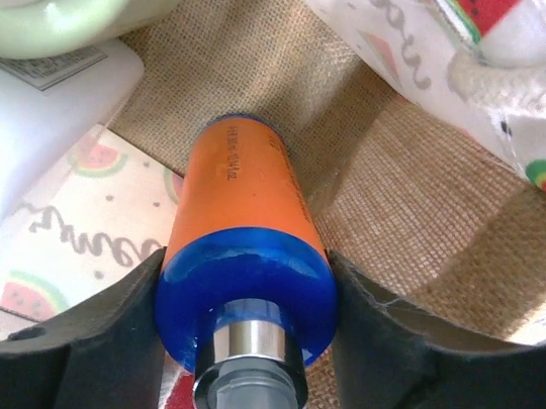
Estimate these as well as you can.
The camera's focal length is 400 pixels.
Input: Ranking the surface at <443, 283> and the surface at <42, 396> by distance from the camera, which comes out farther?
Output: the surface at <443, 283>
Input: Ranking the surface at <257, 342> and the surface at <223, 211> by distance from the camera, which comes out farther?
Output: the surface at <223, 211>
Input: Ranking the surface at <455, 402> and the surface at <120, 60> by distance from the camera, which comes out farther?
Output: the surface at <120, 60>
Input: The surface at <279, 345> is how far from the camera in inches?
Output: 3.5 inches
